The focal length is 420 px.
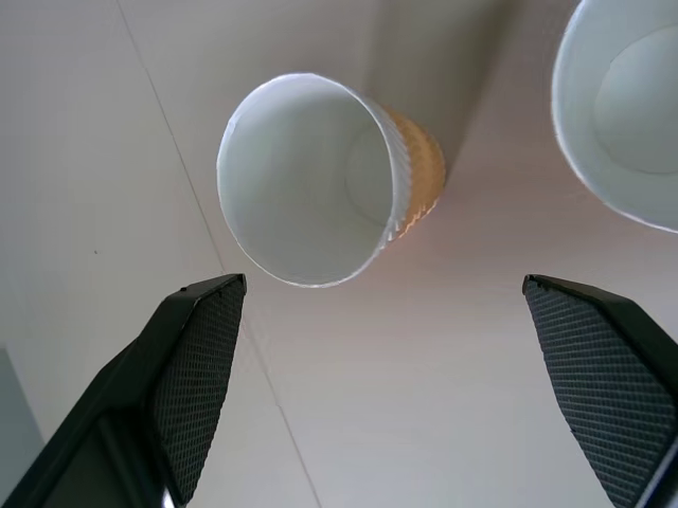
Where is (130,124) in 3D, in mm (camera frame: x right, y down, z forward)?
(-156, -99, 310)

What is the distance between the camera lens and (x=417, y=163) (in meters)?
0.147

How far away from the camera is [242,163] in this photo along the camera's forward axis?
0.163m

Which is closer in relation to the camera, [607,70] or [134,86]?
[607,70]

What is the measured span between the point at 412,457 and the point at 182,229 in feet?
0.739

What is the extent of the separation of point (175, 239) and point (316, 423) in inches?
6.81

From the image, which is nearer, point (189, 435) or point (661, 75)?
point (189, 435)

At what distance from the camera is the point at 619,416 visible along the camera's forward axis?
0.229ft

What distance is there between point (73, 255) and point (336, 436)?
0.301m

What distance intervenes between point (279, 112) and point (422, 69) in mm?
83

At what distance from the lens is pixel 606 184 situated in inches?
4.18

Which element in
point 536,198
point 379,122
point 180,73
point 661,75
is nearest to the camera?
point 379,122

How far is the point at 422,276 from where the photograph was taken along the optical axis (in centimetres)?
22.3

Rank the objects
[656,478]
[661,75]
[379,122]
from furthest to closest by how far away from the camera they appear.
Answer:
[661,75]
[379,122]
[656,478]

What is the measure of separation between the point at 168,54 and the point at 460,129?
202 millimetres

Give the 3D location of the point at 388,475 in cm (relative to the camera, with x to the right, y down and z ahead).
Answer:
(3.2, 14.6, 27.6)

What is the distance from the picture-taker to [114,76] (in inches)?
12.07

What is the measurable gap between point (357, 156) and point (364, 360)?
0.125 meters

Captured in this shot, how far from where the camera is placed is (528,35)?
0.574ft

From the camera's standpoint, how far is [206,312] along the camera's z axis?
7.9 cm

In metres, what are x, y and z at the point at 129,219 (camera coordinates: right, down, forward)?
(-0.171, -0.030, 0.339)

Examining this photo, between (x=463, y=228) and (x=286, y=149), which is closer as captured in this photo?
(x=286, y=149)

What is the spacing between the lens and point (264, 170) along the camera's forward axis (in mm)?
171
